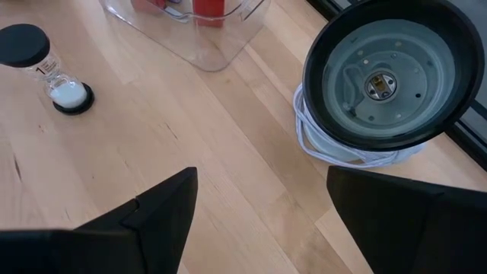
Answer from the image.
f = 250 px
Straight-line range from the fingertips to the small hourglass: 252 millimeters.
